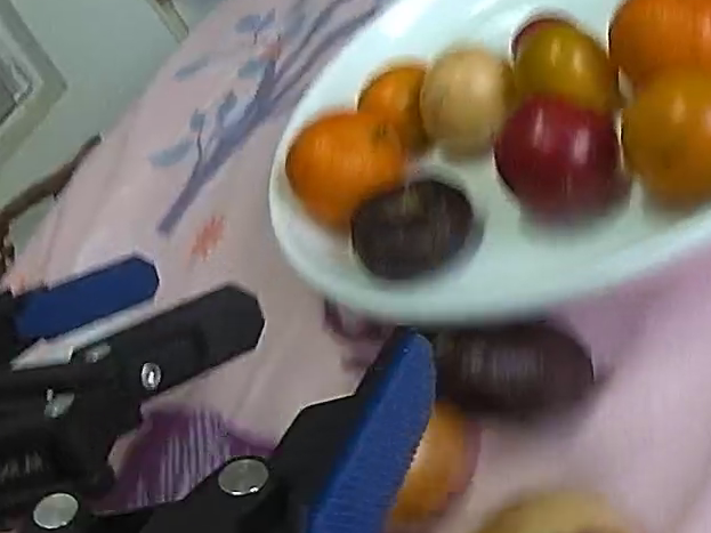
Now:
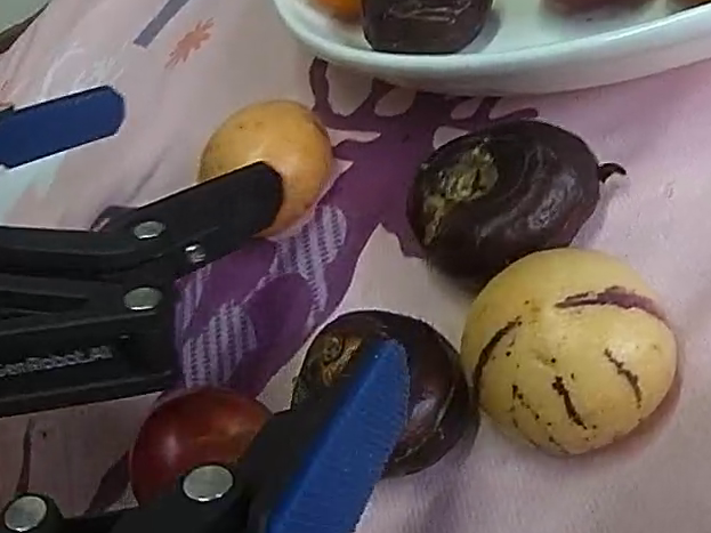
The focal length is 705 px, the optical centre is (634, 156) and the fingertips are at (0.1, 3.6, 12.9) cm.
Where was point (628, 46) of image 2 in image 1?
[599, 275]
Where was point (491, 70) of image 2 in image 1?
[472, 305]
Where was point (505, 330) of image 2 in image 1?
out of view
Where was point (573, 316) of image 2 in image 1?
out of view
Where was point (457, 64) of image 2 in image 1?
[439, 301]
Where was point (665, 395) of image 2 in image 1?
out of view
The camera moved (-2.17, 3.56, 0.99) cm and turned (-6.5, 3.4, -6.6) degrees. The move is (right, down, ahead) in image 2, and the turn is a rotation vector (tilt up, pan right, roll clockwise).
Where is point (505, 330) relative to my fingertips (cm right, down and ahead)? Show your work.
Same point in image 1: out of view, so can't triangulate
Estimated depth ≈ 12.1 cm
Right of the camera = (x − centre x) × depth ÷ focal length = (505 − 634) × 12.1 ÷ 705 = -2.2 cm
Down from the camera = (y − centre y) × depth ÷ focal length = (330 − 156) × 12.1 ÷ 705 = 3.0 cm
Offset = (right, down, depth) − fingertips = (-2.2, 3.0, 12.1) − (0.1, 3.6, 12.9) = (-2.3, -0.6, -0.8) cm
Would closing now pinch that exact spot? maybe
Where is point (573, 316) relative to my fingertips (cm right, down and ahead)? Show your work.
Same point in image 1: out of view, so can't triangulate
Estimated depth ≈ 12.1 cm
Right of the camera = (x − centre x) × depth ÷ focal length = (573 − 634) × 12.1 ÷ 705 = -1.0 cm
Down from the camera = (y − centre y) × depth ÷ focal length = (316 − 156) × 12.1 ÷ 705 = 2.7 cm
Offset = (right, down, depth) − fingertips = (-1.0, 2.7, 12.1) − (0.1, 3.6, 12.9) = (-1.1, -0.9, -0.8) cm
Would closing now pinch that exact spot? maybe
